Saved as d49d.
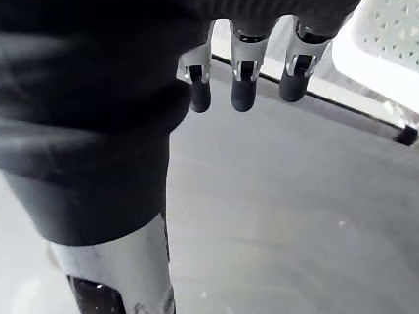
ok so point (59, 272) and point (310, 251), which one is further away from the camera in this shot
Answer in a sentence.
Point (310, 251) is deeper.
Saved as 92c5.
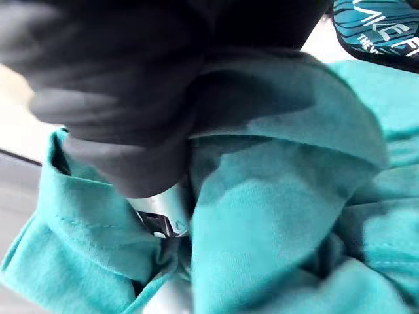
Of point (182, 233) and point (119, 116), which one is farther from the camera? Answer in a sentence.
Point (182, 233) is deeper.
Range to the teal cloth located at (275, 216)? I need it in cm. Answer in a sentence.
The depth is 6.2 cm.
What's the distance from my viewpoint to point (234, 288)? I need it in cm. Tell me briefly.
Depth: 6.6 cm.
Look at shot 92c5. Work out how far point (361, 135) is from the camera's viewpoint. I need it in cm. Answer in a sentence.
The depth is 6.6 cm.
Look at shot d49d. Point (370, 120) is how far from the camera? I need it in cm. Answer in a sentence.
It's 82.4 cm away.
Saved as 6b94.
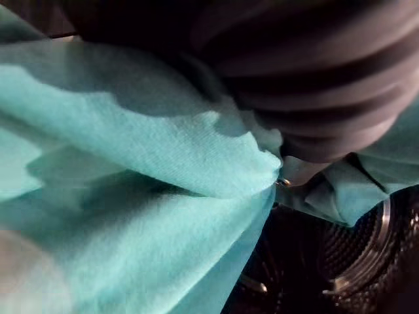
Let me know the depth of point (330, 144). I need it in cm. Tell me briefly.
Maybe 8.1 cm.
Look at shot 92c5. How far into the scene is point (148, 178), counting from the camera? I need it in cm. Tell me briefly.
6.0 cm.
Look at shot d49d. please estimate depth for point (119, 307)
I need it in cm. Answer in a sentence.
I'd estimate 6.8 cm.
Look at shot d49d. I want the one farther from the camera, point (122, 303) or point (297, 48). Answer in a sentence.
The more distant is point (297, 48).
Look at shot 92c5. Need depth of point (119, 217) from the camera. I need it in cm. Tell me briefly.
Looks like 7.6 cm.
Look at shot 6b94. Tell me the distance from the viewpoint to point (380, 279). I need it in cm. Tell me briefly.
Around 43.4 cm.
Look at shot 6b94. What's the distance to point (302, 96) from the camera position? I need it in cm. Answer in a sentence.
It's about 6.5 cm away.
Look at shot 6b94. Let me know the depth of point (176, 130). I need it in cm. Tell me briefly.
6.5 cm from the camera.
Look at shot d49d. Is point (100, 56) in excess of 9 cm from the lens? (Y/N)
N
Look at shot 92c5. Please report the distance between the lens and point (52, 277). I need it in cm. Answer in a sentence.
The depth is 7.8 cm.
